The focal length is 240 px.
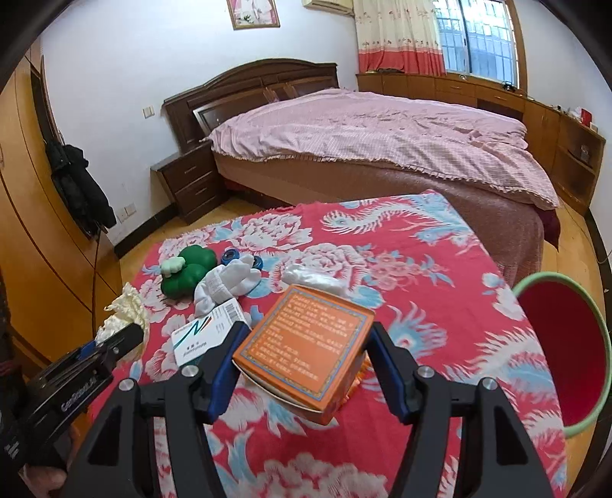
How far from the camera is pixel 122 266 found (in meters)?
1.45

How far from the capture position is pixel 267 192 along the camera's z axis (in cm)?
129.4

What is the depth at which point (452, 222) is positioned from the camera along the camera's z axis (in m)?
0.30

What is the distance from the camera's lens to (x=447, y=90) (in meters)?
1.78

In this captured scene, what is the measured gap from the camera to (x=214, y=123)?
1545 millimetres

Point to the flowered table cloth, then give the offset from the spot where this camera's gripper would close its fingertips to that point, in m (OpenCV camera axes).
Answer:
(440, 267), offset (0.156, -0.035, 0.116)

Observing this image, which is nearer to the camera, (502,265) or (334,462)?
(334,462)

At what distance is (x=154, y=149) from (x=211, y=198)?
2.231 ft

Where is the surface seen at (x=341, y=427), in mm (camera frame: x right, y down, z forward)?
(27, 127, 153)

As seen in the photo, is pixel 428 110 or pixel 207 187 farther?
pixel 207 187

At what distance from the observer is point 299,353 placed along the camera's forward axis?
0.09 meters

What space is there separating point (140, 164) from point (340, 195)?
161.0cm

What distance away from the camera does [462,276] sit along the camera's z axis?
9.04 inches

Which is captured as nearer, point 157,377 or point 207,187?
point 157,377

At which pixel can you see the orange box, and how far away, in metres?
(306, 345), 0.089 metres

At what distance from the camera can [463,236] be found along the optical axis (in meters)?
0.27

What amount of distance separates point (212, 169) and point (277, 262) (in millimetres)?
1556

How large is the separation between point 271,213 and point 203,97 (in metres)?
1.86

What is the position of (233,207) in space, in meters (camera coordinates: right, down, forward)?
(-0.532, -0.429, 1.619)
